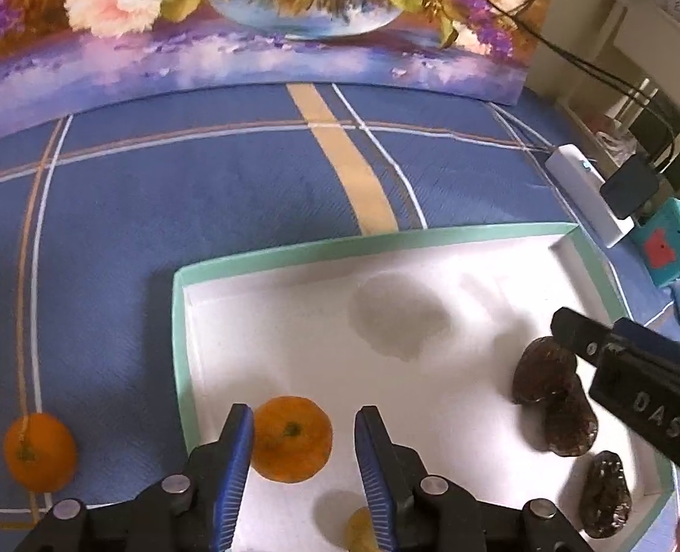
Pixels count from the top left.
### The point at column 252, row 91 and the point at column 595, row 278: which is further from the camera?
The point at column 252, row 91.

### dist the point at column 252, row 91 to the point at column 164, row 333?
Approx. 22.0 cm.

### In this image, is the point at column 274, row 38 over 60 cm away from the camera? (yes/no)
No.

### Please give distance of the point at column 584, row 502 from the point at column 274, row 38.
Approx. 40.2 cm.

### Please tell me the depth of the point at column 164, row 333 as seen from the camera.
Approx. 16.2 cm.

### Camera-to-point at column 584, row 502 range?
Approx. 15.7 cm.

### Need depth of the point at column 333, row 272 from the camera.
Approx. 19.5 cm.

### Not the pixel distance, the real one: how far is the point at column 595, row 278 from the point at column 137, row 272?
Approx. 31.5 cm.

